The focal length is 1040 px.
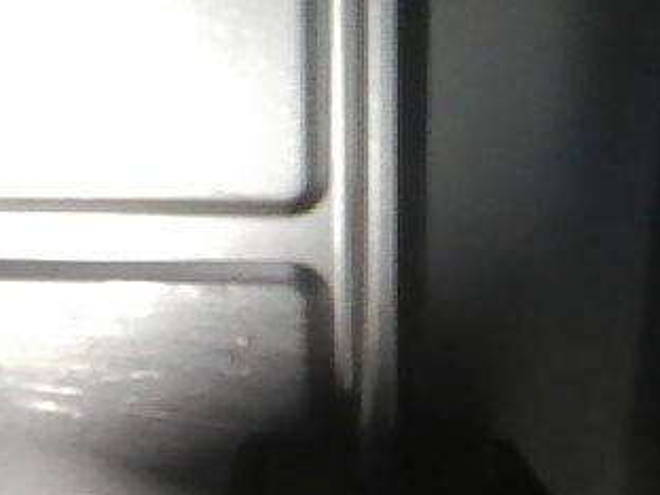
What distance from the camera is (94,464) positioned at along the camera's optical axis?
0.125 m

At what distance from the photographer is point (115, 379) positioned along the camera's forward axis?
12.2 cm

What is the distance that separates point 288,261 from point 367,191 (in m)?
0.012

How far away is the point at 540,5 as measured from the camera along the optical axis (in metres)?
0.111

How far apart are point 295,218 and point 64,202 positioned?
2.5cm

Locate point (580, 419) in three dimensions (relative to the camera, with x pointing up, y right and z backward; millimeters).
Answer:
(-20, 30, -123)

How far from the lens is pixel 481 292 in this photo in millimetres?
118

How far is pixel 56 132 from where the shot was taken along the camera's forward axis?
11.3 cm

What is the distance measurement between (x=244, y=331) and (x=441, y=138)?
0.031m

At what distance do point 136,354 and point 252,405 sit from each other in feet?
0.048

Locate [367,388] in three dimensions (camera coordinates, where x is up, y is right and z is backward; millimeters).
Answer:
(-16, 4, -117)

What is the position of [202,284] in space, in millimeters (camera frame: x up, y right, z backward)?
(-4, -14, -117)

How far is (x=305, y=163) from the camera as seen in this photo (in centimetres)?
11.2

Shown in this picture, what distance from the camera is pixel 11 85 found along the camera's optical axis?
112 millimetres

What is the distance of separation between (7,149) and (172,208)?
0.74 inches

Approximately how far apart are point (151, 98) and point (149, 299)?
2.3cm

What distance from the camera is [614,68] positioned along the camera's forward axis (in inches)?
4.37

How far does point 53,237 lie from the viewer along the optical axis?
4.60 inches
